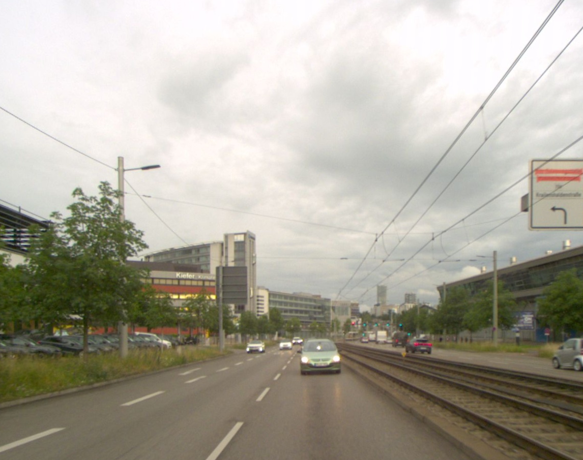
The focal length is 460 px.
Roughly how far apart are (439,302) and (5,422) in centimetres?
7543

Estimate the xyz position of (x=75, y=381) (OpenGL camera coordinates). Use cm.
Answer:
(-765, -531, -1576)

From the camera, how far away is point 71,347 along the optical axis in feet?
103

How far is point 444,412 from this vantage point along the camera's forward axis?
8959 mm

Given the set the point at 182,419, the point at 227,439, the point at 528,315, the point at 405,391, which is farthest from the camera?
the point at 528,315

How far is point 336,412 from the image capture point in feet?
31.2

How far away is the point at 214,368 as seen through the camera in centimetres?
2588

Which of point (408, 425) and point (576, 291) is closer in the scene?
point (408, 425)

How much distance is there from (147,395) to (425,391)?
28.8ft

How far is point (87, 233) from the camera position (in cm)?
2195

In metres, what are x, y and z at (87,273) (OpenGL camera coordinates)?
(-7.67, -1.71, -17.76)

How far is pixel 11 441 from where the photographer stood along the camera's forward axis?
306 inches

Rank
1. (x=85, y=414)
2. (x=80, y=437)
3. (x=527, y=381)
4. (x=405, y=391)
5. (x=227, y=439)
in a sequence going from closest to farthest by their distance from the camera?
(x=227, y=439), (x=80, y=437), (x=85, y=414), (x=405, y=391), (x=527, y=381)

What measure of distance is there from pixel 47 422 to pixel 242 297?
3649cm

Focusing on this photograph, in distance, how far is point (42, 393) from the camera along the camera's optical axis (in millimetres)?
13603

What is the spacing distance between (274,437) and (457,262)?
67.2 ft

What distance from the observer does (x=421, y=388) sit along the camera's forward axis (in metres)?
13.9

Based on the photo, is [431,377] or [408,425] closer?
[408,425]

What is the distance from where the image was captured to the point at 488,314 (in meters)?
55.6

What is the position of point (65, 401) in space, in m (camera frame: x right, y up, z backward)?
(-6.78, -5.11, -13.29)

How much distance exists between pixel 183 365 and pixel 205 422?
20.1 meters

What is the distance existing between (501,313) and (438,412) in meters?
53.7

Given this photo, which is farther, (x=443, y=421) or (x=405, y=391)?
(x=405, y=391)
